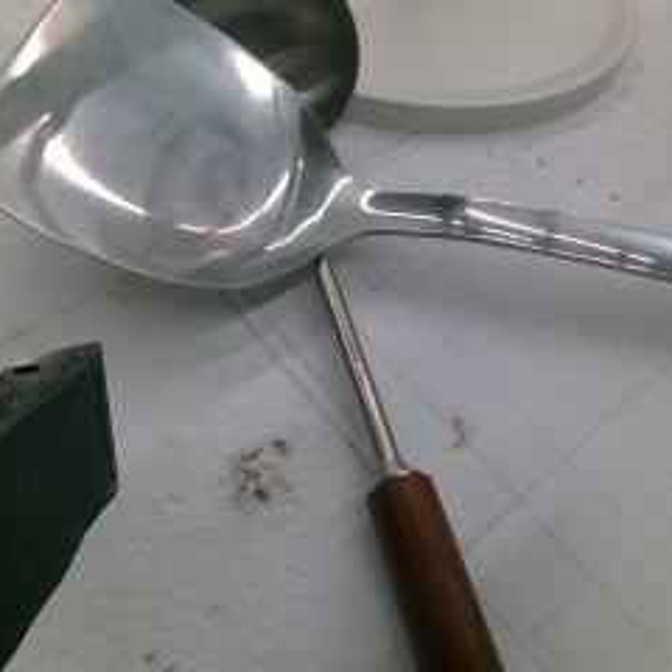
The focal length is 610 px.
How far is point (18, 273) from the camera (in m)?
0.190
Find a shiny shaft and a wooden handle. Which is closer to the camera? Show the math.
Shiny shaft: pixel (393, 463), depth: about 15.4 cm
Wooden handle: pixel (443, 617), depth: about 12.8 cm
Depths: 12.8 < 15.4
Answer: wooden handle
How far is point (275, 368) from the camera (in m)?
0.177
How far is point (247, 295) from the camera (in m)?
0.190
